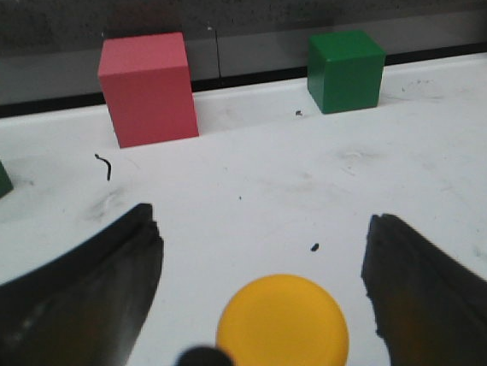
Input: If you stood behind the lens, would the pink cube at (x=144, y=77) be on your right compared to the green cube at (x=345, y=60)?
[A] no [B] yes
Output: A
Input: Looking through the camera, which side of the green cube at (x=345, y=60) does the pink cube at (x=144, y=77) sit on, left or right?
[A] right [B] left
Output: B
